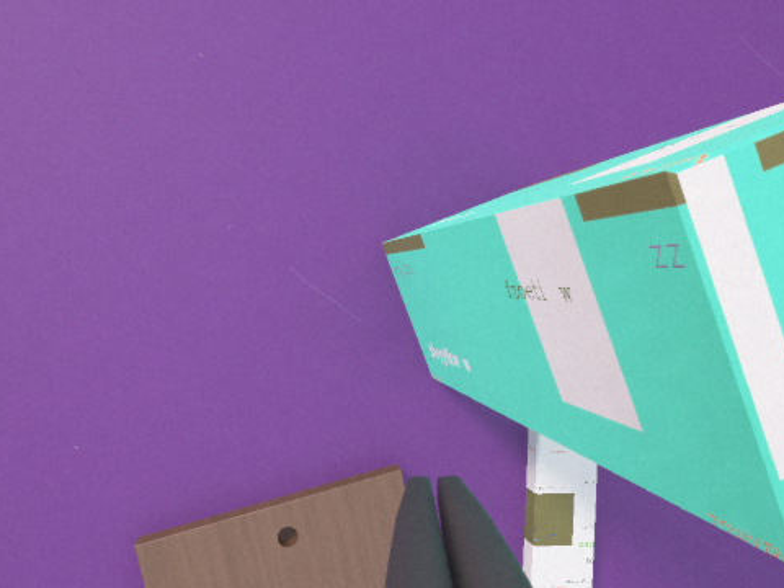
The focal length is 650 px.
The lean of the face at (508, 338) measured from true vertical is 0°.
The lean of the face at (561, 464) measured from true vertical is 90°.
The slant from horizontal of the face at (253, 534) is 0°.
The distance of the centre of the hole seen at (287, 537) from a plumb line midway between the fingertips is 7 centimeters.
